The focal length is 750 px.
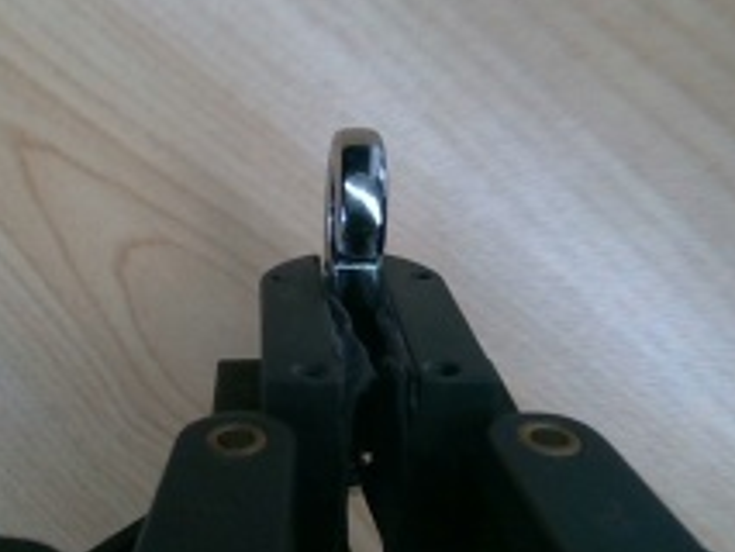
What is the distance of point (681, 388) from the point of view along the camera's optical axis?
146 mm

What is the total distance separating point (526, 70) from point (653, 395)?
0.214 ft

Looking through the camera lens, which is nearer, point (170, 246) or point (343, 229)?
point (343, 229)

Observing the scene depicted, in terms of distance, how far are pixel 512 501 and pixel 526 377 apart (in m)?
0.077

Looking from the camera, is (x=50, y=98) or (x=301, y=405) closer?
(x=301, y=405)

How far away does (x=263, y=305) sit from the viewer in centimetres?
9.3

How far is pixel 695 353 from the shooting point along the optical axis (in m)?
0.147

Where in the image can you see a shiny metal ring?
(353, 208)

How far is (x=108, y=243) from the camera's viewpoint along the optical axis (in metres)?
0.135

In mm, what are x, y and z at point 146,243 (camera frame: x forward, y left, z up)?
(136, 41, 6)

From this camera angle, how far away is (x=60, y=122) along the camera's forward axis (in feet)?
0.445

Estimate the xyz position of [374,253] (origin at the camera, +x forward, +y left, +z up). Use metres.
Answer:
(0.094, -0.001, 0.003)

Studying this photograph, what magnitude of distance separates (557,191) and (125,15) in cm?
8.8

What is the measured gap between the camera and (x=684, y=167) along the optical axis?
0.489 ft

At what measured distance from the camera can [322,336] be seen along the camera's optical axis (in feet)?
0.284

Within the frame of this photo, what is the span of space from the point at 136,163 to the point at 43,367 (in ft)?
0.136

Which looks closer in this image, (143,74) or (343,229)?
(343,229)

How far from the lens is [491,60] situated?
0.146 metres
